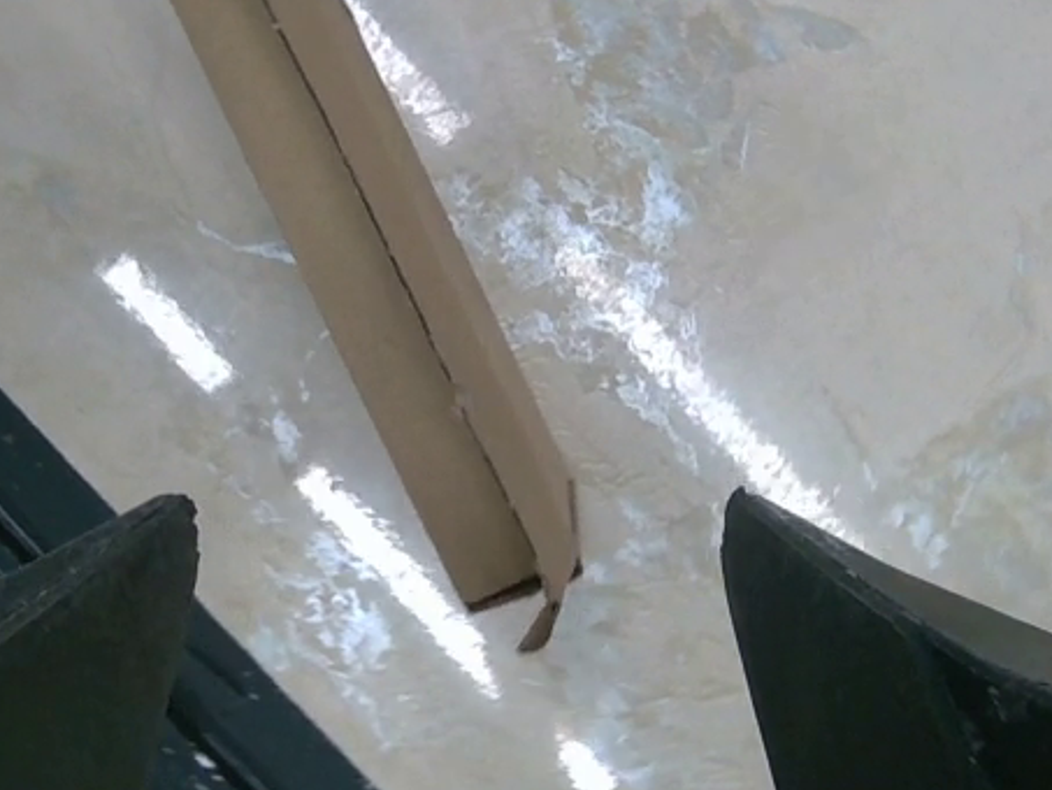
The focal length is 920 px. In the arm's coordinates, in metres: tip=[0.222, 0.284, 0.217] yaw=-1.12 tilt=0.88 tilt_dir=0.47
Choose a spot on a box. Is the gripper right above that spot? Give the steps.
Box: pixel (272, 33)
Where the gripper would land: (466, 476)
Gap right in the image ≈ -0.047 m
Gap up in the image ≈ 0.108 m
Image right, in the arm's axes = (cos(yaw), sin(yaw)) = (cos(-1.12), sin(-1.12)) = (0.436, -0.900)
Image up, in the arm's axes = (-sin(yaw), cos(yaw)) = (0.900, 0.436)
Move = gap right × image right + gap up × image up = -0.047 × (0.436, -0.900) + 0.108 × (0.900, 0.436) = (0.077, 0.089) m
New position = tip + move = (0.222, 0.284) + (0.077, 0.089) = (0.299, 0.373) m
Length of the move = √(0.077² + 0.089²) = 0.118 m
Lined up (within 0.02 m)? 0.118 ≥ 0.02, so no
